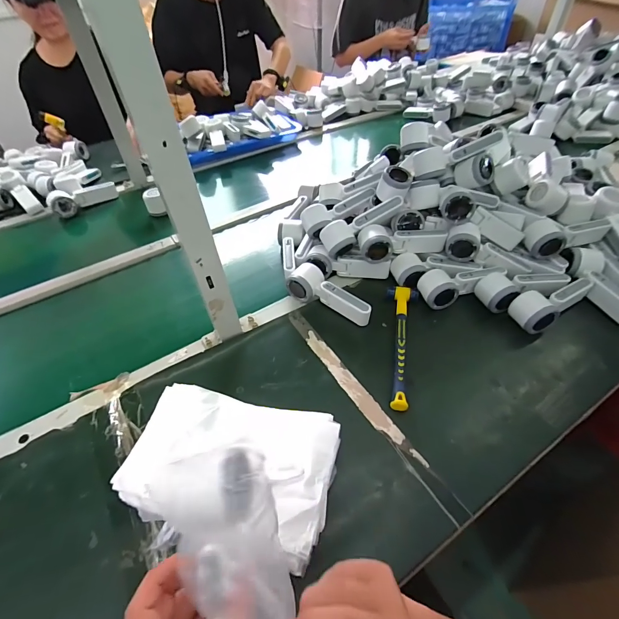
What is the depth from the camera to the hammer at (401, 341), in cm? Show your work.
Opposite edges: (402, 286), (402, 412)
True size across the view ≈ 21.0 cm
Size in the image = 412 − 286 = 126 px
Focal length ≈ 340 px
Depth = focal length × true size ÷ size in the image = 340 × 21.0 ÷ 126 = 56.7 cm
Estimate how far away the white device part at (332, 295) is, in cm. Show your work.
Opposite edges: (290, 274), (368, 323)
True size across the view ≈ 16.9 cm
Size in the image = √((368 − 290)² + (323 − 274)²) = 92 px
Depth = focal length × true size ÷ size in the image = 340 × 16.9 ÷ 92 = 62.5 cm
